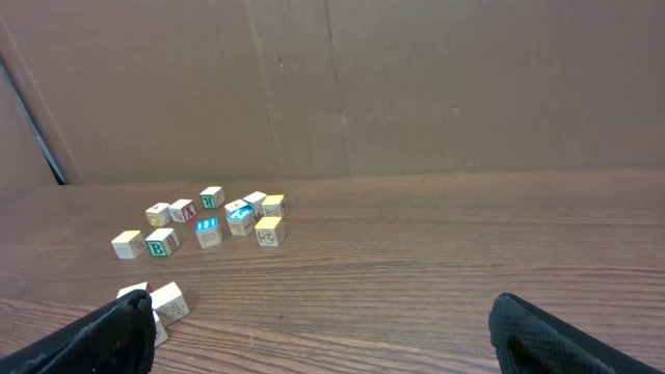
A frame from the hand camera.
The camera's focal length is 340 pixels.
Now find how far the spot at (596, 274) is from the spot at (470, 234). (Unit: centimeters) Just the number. 13.2
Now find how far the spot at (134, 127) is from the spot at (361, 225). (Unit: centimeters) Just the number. 62.7
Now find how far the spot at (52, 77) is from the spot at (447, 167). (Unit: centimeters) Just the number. 93.5
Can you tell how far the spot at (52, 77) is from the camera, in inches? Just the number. 31.8
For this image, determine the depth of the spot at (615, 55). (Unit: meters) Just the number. 0.475
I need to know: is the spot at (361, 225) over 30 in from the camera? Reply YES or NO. NO
